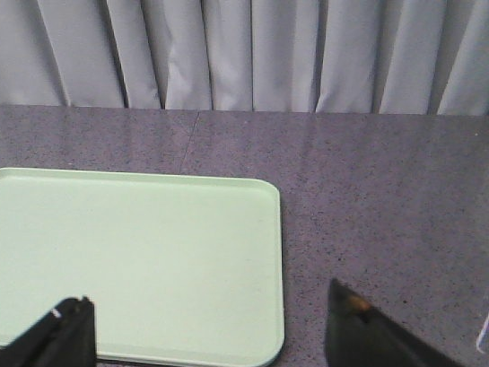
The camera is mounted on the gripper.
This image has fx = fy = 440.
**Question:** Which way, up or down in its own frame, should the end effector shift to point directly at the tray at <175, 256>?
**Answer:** Down

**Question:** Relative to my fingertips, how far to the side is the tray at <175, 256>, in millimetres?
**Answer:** 29 mm to the left

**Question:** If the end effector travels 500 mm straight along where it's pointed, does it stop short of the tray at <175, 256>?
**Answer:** Nope

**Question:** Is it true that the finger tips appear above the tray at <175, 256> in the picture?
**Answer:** Nope

